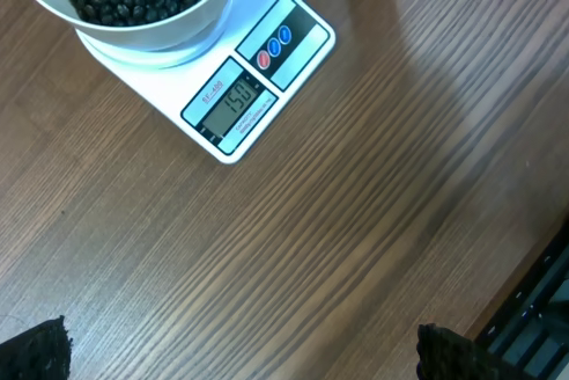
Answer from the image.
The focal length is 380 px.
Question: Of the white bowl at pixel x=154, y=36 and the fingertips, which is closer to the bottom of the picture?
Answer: The fingertips are closer to the bottom edge than the white bowl at pixel x=154, y=36.

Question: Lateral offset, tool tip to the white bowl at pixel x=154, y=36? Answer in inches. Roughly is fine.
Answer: Estimate: 3 in to the left.

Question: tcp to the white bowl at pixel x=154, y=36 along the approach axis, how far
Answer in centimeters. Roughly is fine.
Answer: Still 21 cm.

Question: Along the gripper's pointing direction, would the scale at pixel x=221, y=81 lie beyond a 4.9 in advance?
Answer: Yes.

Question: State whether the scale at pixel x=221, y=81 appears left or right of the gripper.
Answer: Left.

